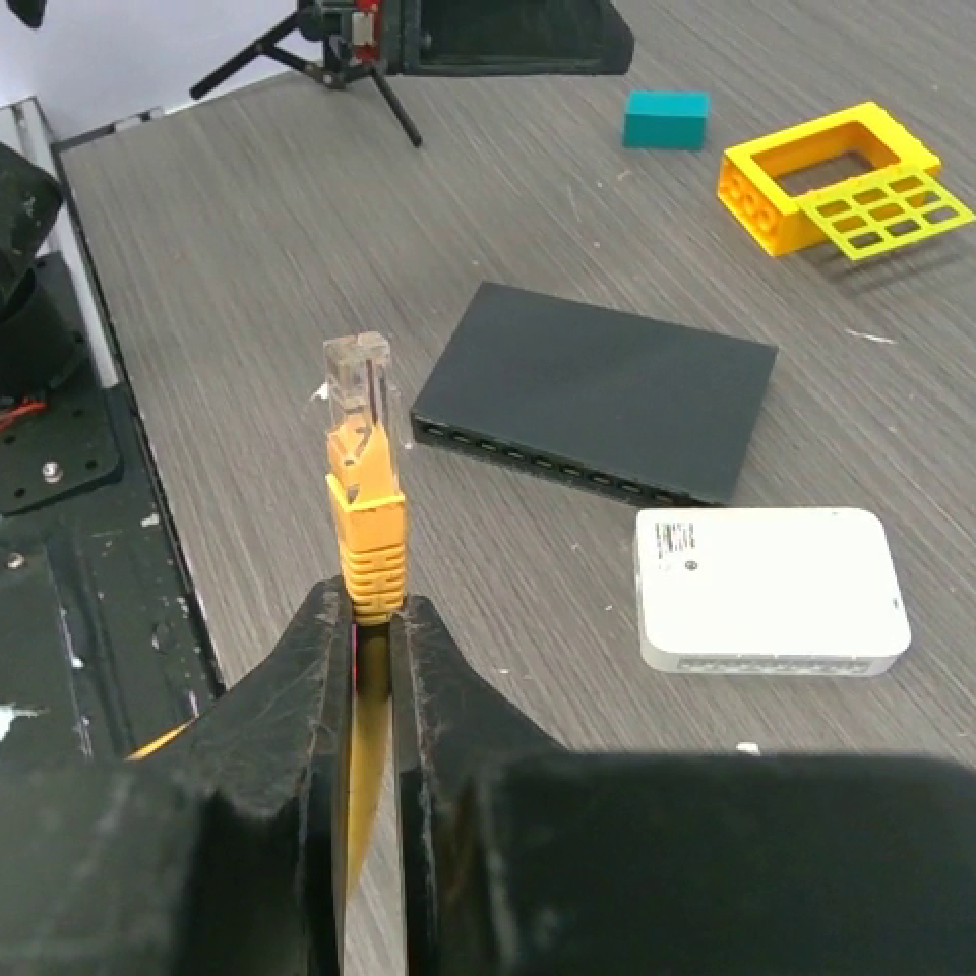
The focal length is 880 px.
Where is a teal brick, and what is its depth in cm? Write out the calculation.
Position in the image: (663, 112)
Edges: (625, 120), (706, 120)
Size in pixels = 706 - 625 = 81 px
Actual size ≈ 4.9 cm
Depth = focal length · actual size / size in pixels = 880 · 4.9 / 81 = 53.2 cm
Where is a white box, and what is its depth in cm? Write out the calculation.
Position in the image: (765, 580)
Edges: (639, 592), (899, 592)
Size in pixels = 899 - 639 = 260 px
Actual size ≈ 10.4 cm
Depth = focal length · actual size / size in pixels = 880 · 10.4 / 260 = 35.2 cm
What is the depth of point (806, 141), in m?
0.510
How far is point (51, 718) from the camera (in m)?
0.396
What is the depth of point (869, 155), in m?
0.516
